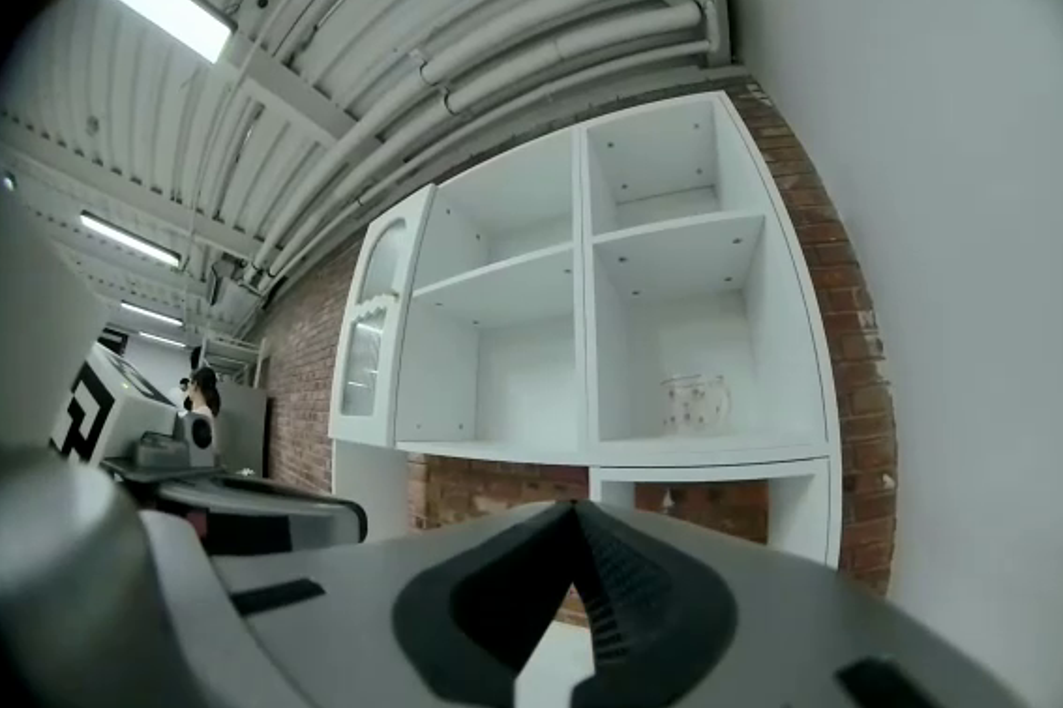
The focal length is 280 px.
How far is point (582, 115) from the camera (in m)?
0.964
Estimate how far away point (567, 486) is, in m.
0.677
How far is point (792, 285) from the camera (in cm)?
30.1
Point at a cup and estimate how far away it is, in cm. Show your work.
Position in the image: (696, 403)
Opposite edges: (666, 405), (730, 405)
Span in pixels = 730 - 666 = 64 px
True span ≈ 12.7 cm
Depth = focal length * true span / span in pixels = 280 * 12.7 / 64 = 55.6 cm
